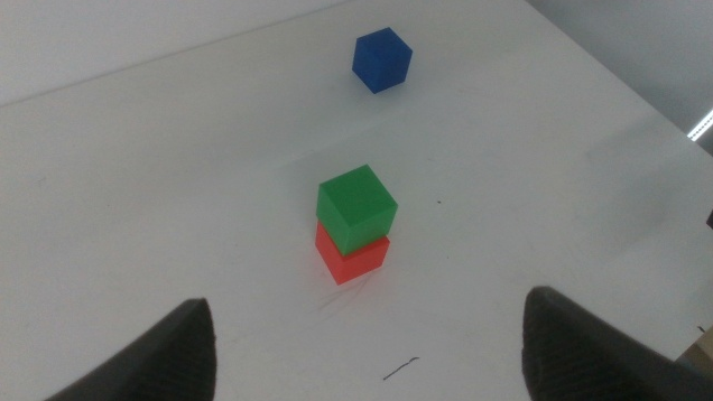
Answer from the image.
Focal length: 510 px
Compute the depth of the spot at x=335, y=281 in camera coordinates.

504 mm

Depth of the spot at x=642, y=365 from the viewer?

80 mm

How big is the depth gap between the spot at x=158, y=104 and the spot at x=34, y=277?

137 mm

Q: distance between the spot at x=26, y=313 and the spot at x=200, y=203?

183 mm

